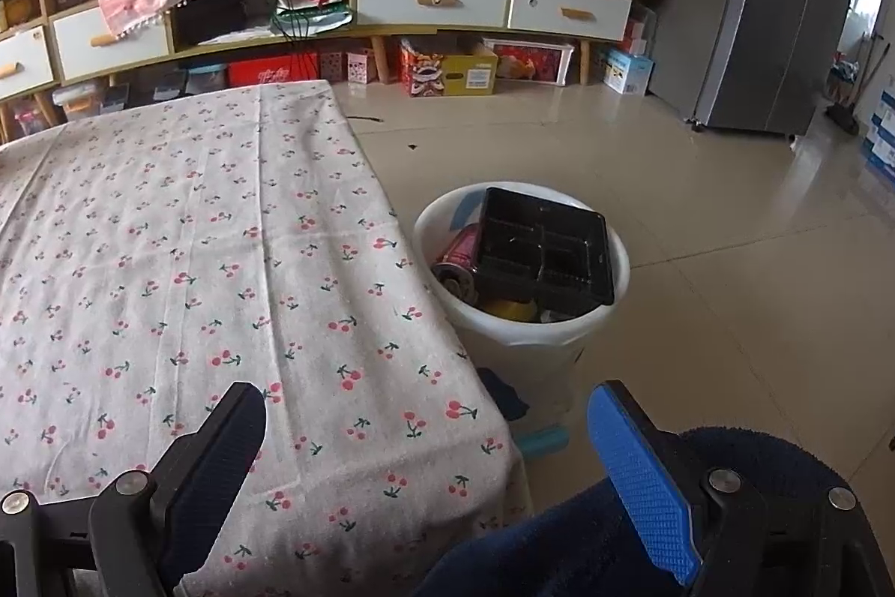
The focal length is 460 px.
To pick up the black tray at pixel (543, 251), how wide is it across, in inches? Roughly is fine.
5 in

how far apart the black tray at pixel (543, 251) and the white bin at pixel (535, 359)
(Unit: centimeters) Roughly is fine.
9 cm

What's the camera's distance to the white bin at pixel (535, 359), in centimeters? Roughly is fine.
35 cm

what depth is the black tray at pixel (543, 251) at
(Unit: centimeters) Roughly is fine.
37 cm

